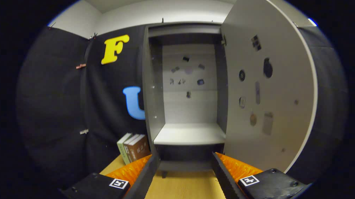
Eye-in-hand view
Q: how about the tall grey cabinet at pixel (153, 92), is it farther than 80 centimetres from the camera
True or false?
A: False
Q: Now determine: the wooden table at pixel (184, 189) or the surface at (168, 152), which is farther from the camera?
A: The surface at (168, 152)
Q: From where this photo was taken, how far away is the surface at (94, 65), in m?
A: 0.833 metres
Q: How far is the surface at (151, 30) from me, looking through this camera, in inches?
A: 19.2 inches
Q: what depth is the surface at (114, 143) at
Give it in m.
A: 0.834 metres
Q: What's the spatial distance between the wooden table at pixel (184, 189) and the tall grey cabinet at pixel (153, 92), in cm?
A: 62.5 centimetres
